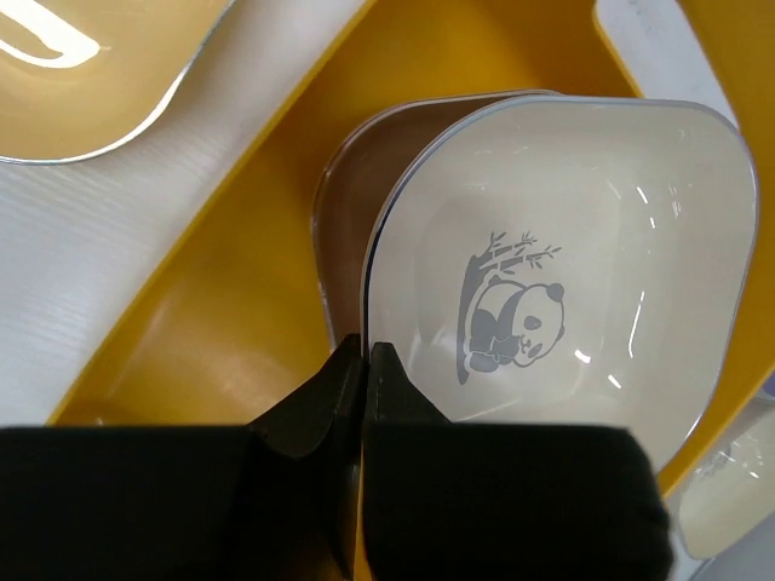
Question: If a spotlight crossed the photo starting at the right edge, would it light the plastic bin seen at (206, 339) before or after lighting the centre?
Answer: after

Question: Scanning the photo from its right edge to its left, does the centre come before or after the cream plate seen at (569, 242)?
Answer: after

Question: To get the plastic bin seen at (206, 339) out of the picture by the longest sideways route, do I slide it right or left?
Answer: right

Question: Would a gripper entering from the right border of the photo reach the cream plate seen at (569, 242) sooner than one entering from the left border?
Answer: yes

